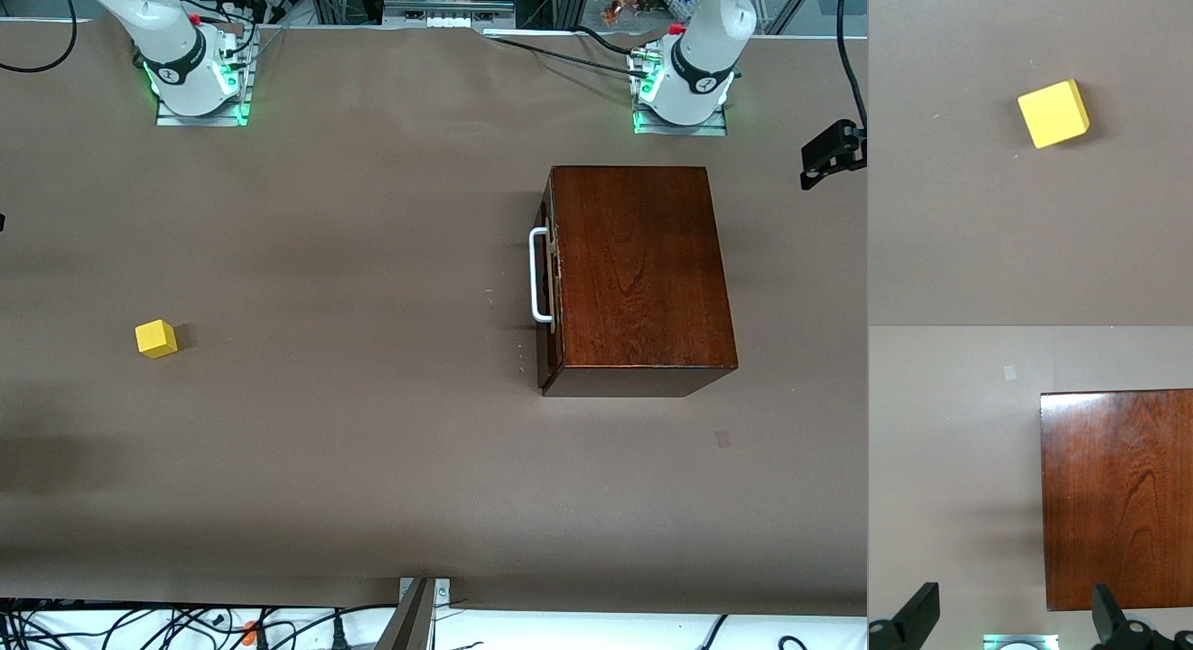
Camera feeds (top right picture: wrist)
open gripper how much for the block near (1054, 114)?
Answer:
5.6 cm
